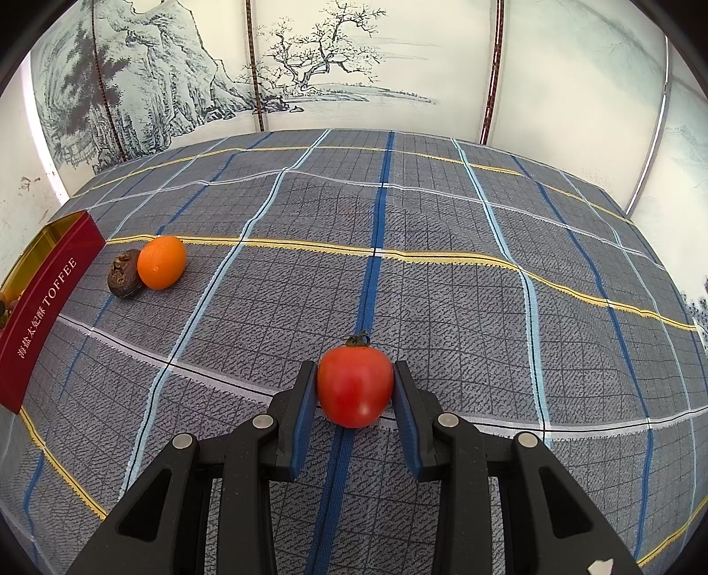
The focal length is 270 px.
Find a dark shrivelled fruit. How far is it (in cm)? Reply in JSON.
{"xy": [126, 280], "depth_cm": 15.0}
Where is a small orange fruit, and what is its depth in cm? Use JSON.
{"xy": [160, 261], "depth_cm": 14.9}
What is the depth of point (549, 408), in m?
0.108
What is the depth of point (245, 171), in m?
0.285
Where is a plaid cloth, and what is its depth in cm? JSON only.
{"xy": [486, 287], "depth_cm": 15.7}
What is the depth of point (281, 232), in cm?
19.9
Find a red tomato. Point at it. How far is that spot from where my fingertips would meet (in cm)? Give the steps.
Where the fingertips would meet: pixel (354, 375), depth ≈ 12.9 cm
Red tomato: pixel (355, 386), depth ≈ 9.8 cm
Forward = object depth − fingertip depth = 9.8 − 12.9 = -3.1 cm
Right of the fingertips ≈ 0.0 cm
Down from the fingertips ≈ -0.4 cm
Total distance = √(forward² + right² + down²) = √((-3.1)² + 0.0² + (-0.4)²) = 3.1 cm
